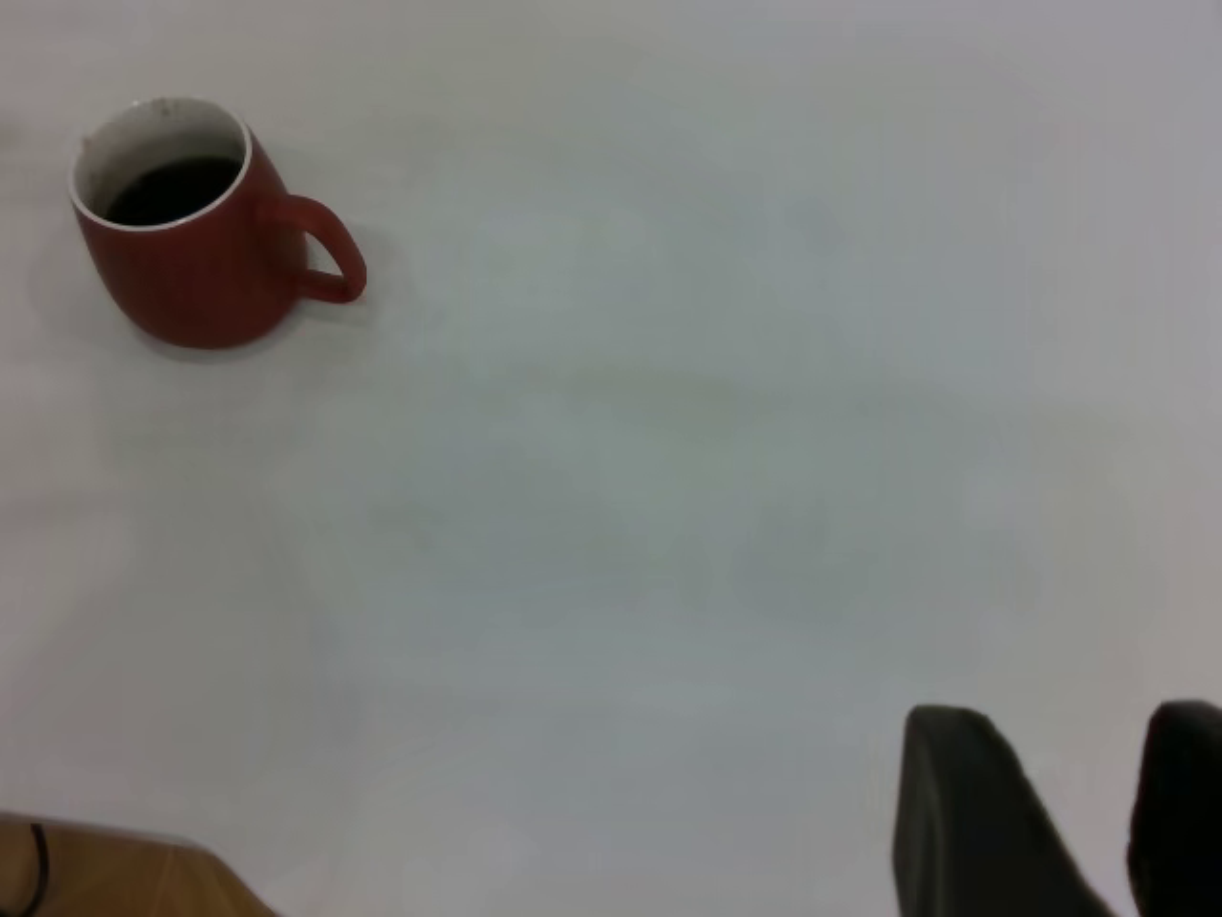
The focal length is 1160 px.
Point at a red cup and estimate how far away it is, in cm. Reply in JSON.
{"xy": [193, 268], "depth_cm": 52.1}
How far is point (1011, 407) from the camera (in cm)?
56.4
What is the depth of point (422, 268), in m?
0.602
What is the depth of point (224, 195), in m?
0.498
